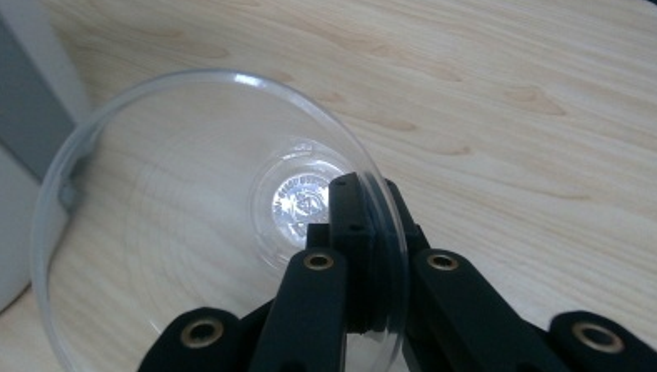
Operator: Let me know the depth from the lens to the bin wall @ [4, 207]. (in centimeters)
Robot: roughly 13 centimeters
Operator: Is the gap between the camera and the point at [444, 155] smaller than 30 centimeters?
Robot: yes
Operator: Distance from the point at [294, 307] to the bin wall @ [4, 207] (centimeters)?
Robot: roughly 13 centimeters
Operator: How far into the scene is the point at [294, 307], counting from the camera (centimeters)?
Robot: roughly 6 centimeters
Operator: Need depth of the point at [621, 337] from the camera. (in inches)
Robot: roughly 2 inches
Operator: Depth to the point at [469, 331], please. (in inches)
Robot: roughly 2 inches
